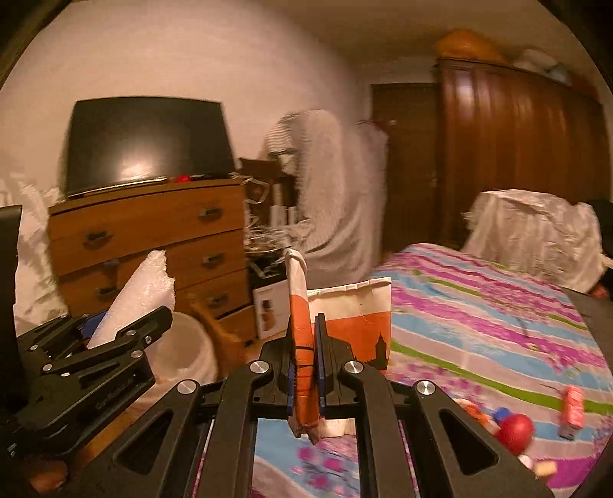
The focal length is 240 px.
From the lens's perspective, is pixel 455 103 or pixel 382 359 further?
pixel 455 103

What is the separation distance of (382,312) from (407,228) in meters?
2.60

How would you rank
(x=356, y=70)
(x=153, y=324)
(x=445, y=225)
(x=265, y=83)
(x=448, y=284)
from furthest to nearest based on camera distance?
(x=356, y=70) → (x=445, y=225) → (x=265, y=83) → (x=448, y=284) → (x=153, y=324)

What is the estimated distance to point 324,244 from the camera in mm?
1318

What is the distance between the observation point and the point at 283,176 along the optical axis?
1511mm

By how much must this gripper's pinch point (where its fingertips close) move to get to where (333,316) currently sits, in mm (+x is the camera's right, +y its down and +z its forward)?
(14, -6, 2)

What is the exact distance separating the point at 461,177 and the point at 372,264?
1110mm

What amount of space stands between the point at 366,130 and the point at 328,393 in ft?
8.71

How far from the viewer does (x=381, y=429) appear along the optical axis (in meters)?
0.05

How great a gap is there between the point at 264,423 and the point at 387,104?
3.03 meters

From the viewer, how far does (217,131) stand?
103.5cm

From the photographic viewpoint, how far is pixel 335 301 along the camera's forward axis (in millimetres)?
133

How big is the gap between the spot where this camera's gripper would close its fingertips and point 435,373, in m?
0.38

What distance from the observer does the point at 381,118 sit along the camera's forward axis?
7.594 ft

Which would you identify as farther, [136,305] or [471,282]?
[471,282]

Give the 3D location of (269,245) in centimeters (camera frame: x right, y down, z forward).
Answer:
(-18.8, -8.3, 118.2)

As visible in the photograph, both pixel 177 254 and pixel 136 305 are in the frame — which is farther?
pixel 177 254

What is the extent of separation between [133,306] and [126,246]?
24.87 inches

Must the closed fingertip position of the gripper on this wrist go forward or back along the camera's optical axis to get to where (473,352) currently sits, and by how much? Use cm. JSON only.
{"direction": "forward", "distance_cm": 27.4}

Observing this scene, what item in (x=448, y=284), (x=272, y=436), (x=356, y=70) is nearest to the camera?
(x=272, y=436)

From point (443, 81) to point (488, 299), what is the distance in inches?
79.92

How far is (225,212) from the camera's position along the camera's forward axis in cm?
85.7

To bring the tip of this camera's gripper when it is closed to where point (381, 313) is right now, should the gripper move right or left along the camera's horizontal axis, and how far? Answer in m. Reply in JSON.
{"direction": "right", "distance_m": 0.042}

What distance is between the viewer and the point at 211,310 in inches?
35.89

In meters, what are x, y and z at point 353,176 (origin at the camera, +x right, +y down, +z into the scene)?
(0.326, -0.606, 1.559)

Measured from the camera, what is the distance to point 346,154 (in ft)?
4.82

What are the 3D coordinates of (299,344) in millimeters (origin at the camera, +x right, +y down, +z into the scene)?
(-3, 34, 93)
